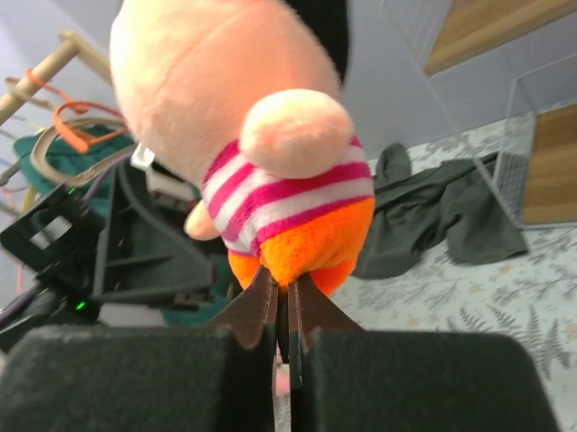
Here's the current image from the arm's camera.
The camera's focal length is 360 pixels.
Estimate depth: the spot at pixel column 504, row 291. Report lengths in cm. 40.6 cm.
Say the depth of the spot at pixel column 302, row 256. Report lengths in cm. 11.3 cm.
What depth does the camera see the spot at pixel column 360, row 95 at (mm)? 670 mm.
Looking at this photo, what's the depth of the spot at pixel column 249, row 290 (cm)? 10.5 cm.
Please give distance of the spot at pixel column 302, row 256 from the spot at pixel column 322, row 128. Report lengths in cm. 3.9 cm.
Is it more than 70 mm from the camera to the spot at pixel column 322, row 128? Yes.
